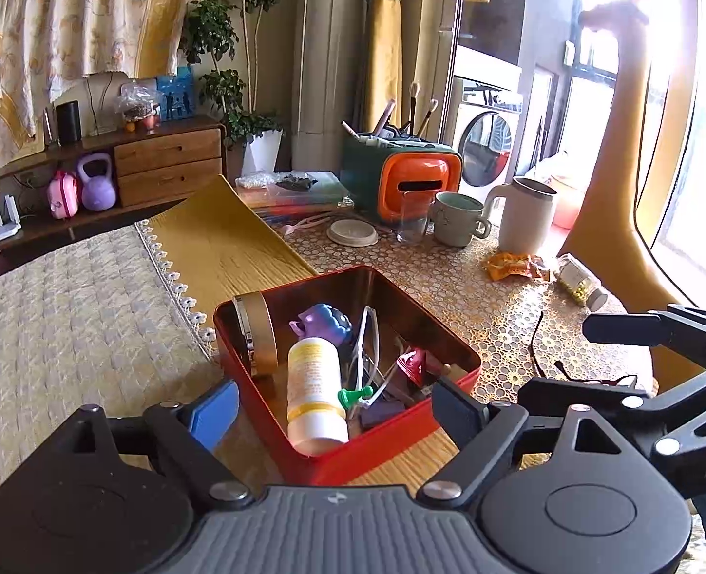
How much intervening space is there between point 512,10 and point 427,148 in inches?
81.57

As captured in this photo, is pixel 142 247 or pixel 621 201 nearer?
pixel 142 247

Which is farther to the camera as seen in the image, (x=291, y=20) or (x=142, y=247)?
(x=291, y=20)

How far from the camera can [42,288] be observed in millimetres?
397

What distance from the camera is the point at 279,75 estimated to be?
160.7 centimetres

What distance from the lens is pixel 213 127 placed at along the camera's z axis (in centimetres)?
145.1

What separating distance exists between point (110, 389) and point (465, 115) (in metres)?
1.94

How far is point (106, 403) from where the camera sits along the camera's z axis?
0.28 metres

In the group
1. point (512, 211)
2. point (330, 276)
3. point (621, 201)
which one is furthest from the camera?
point (621, 201)

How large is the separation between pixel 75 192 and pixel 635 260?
2081 millimetres

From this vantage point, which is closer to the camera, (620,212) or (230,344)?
(230,344)

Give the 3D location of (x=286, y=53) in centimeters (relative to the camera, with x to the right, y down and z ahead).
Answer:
(-32.0, -118.5, 155.6)

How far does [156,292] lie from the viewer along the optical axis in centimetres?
42.4

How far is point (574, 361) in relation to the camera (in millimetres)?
399

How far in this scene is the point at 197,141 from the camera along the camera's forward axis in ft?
4.72

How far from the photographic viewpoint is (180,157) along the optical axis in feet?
4.69

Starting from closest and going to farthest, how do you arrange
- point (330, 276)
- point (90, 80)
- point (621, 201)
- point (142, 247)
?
1. point (330, 276)
2. point (142, 247)
3. point (621, 201)
4. point (90, 80)

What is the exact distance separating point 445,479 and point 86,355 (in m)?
0.41

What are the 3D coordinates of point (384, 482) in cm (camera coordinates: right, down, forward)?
(2.7, 15.4, 25.9)

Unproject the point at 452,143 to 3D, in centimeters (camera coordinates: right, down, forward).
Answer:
(53.1, -75.8, 177.3)

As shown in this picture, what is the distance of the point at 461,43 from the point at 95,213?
1.88m

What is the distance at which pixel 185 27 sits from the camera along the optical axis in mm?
1231

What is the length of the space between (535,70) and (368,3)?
4.383 ft
